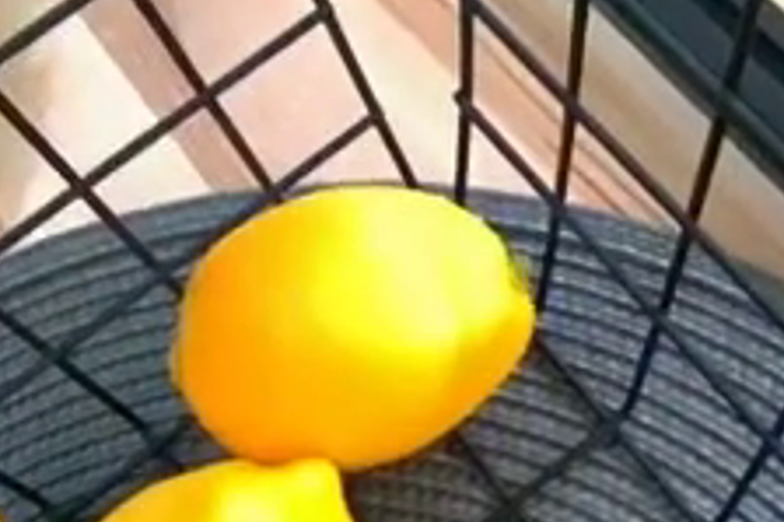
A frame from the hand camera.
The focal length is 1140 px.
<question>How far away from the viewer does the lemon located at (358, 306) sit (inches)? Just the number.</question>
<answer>7.8</answer>
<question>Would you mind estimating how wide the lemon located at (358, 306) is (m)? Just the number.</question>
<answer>0.064</answer>
